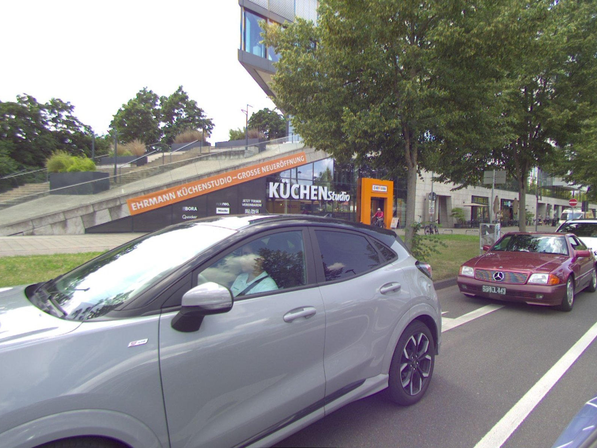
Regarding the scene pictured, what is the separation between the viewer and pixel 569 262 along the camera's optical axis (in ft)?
21.3

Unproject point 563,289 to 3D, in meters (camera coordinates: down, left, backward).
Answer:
(1.02, -4.31, -6.01)

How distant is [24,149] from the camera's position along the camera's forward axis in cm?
3741

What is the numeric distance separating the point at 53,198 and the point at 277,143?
13.3m

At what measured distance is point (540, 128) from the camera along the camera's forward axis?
17.1 metres

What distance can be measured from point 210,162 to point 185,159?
2.09 m

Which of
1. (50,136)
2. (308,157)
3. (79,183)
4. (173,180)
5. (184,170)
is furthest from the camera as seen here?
(50,136)

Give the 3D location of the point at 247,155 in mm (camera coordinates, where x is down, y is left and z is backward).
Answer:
(-4520, 3436, -25179)

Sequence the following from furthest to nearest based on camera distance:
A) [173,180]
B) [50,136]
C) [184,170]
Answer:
[50,136] → [184,170] → [173,180]

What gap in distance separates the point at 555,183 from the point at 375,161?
7569cm

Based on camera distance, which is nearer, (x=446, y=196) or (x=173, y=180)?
(x=173, y=180)

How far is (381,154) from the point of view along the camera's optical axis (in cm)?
1059

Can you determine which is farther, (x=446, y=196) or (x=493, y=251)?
(x=446, y=196)

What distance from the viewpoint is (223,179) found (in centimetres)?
2168

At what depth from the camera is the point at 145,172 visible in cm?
2273

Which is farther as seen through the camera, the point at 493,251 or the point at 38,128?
the point at 38,128

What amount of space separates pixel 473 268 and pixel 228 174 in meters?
17.0

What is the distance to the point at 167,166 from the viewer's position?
24983mm

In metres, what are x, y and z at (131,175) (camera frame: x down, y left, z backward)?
(-2.90, 10.34, -22.93)

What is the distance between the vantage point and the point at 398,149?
10.1 metres

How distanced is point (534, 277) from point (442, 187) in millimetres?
34899

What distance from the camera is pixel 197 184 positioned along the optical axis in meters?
20.7

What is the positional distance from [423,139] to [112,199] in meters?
14.6
